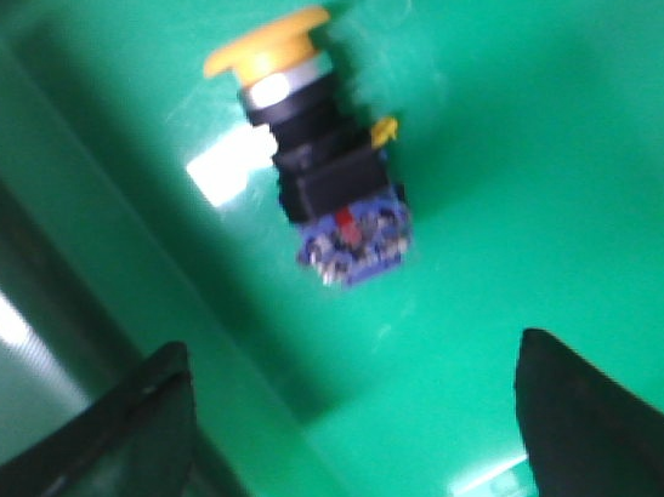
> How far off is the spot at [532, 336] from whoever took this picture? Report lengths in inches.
Maybe 4.4in.
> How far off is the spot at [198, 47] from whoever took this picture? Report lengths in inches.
Maybe 7.7in.
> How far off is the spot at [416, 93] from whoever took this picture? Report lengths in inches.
Maybe 7.6in.
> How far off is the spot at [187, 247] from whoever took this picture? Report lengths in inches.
Maybe 8.4in.
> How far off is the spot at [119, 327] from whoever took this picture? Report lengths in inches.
Maybe 6.6in.
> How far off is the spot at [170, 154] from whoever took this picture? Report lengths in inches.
Maybe 8.0in.
